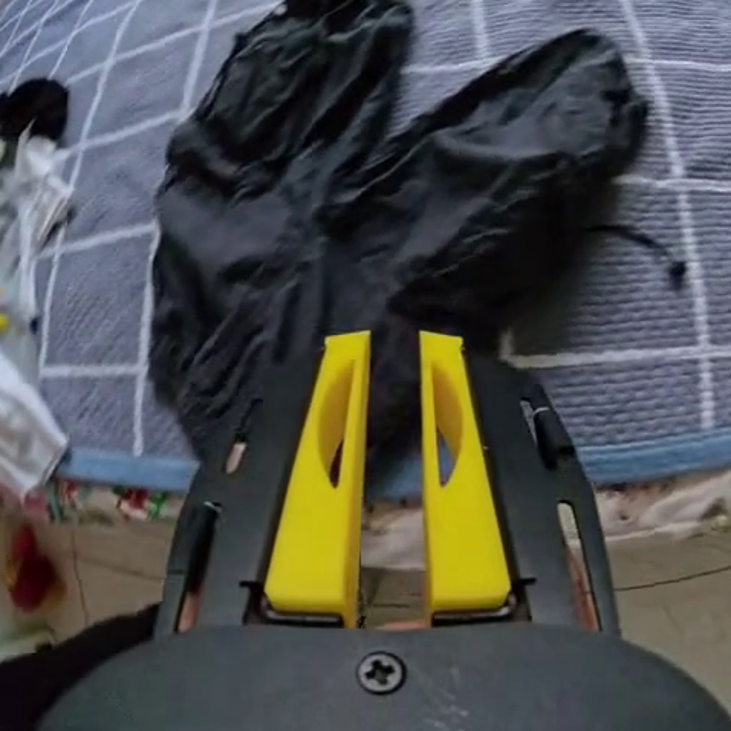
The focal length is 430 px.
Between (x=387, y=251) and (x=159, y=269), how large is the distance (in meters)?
0.241

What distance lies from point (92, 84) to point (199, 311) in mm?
535

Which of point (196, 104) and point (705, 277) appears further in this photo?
point (196, 104)

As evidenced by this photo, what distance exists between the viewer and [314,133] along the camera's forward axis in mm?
409

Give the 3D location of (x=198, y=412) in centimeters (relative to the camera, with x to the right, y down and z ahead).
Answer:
(-16.3, 4.6, 39.9)

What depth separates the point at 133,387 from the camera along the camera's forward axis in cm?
45.4

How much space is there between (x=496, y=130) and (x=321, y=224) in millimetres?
192

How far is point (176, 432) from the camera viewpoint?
0.432m

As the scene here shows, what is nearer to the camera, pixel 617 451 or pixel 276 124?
pixel 617 451

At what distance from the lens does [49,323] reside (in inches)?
19.90

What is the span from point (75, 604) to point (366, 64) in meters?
1.762

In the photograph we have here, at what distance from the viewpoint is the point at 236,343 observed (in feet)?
1.304

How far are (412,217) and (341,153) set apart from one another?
105 mm

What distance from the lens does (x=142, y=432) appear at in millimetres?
445

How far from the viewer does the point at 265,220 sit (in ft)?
1.352

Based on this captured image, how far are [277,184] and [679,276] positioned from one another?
41.5 centimetres

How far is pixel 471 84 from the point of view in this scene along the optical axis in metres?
0.375

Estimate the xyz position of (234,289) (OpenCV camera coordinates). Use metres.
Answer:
(-0.128, -0.072, 0.404)

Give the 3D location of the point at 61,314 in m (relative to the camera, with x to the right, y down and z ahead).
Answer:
(-0.415, -0.063, 0.501)

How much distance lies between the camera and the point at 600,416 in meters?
0.338
